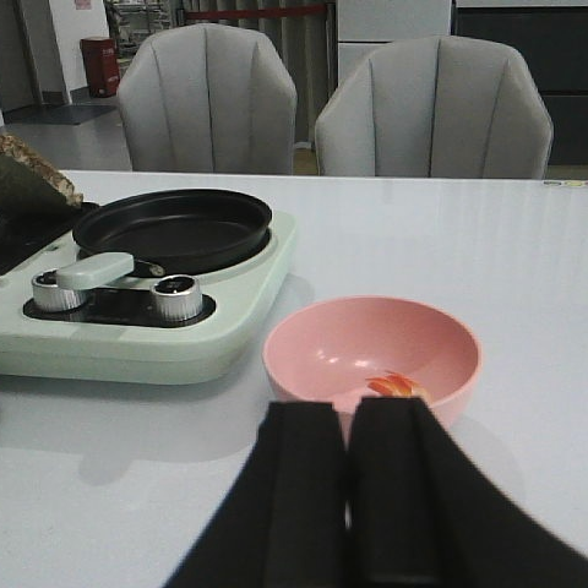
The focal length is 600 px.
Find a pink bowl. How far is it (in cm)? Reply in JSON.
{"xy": [342, 349], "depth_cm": 42.2}
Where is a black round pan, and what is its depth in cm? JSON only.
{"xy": [186, 232], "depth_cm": 55.5}
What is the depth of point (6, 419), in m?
0.40
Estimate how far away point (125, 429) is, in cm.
39.0
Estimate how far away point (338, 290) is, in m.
0.57
